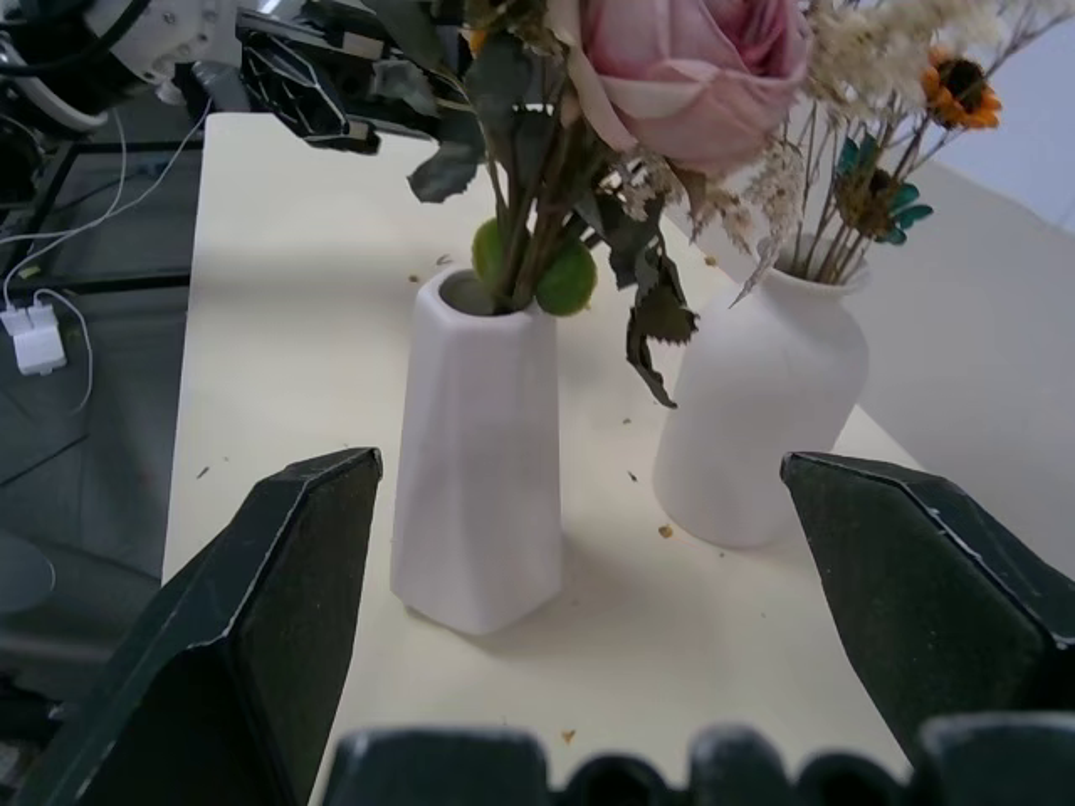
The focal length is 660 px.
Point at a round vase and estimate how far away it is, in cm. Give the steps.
Location: (758, 408)
Opposite edges: (679, 372), (833, 443)
Size in pixels = √((833 - 679)² + (443 - 372)²) = 170 px
Real size ≈ 7.6 cm
Depth = focal length · real size / size in pixels = 660 · 7.6 / 170 = 29.5 cm
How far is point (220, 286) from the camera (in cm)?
45.4
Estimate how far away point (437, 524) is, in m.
0.248
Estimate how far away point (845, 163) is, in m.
0.254
